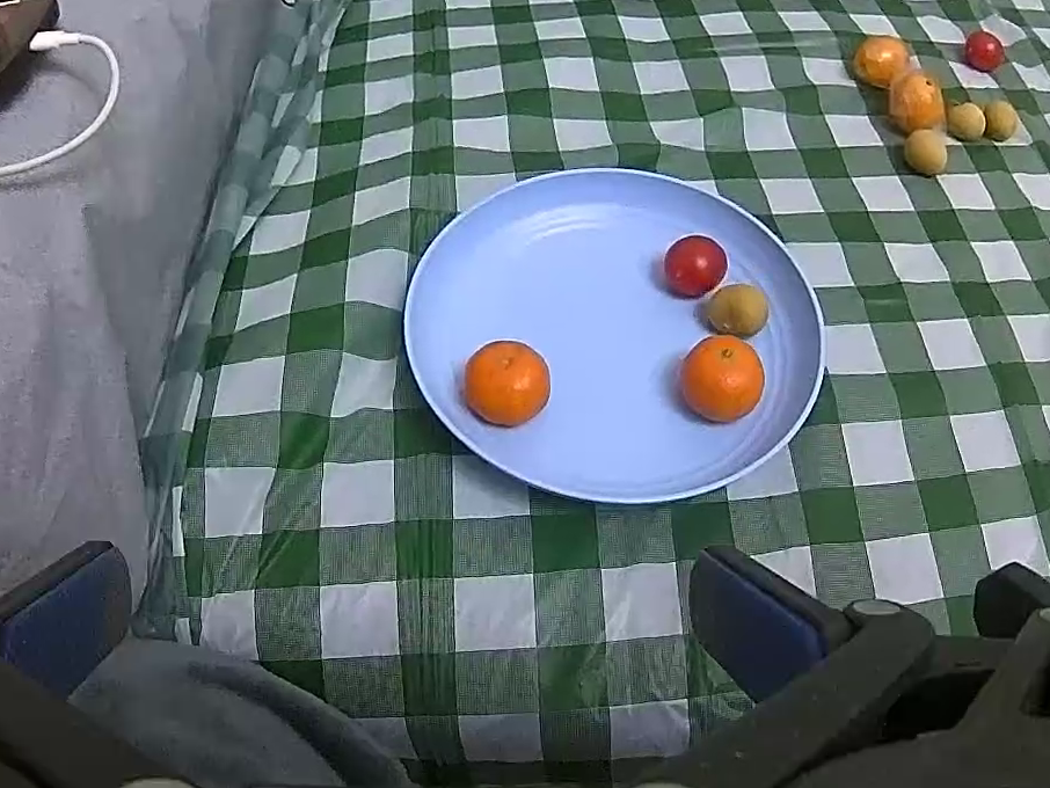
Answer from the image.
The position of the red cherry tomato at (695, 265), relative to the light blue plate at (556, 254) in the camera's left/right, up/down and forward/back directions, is 6.4 centimetres to the right, 0.8 centimetres down and 3.1 centimetres back.
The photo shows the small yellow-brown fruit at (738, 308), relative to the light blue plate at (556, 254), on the right.
